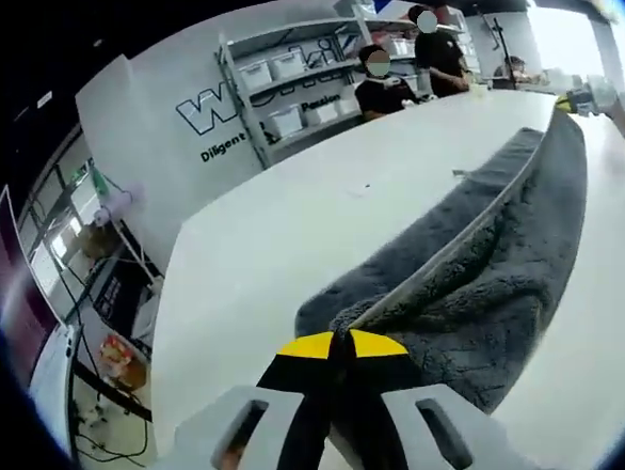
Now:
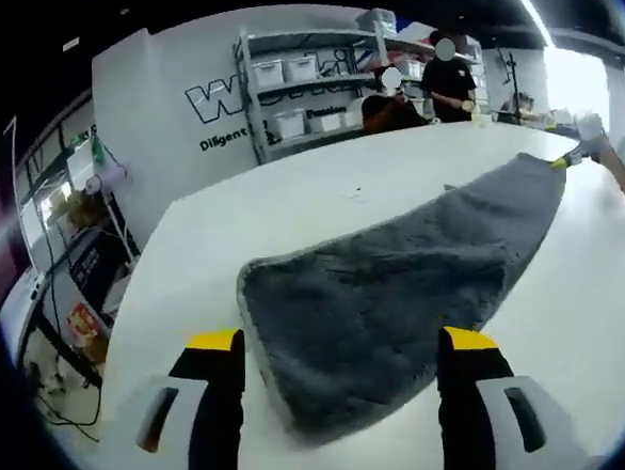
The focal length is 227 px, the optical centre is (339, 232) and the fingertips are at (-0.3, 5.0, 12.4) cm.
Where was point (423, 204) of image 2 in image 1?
[441, 202]
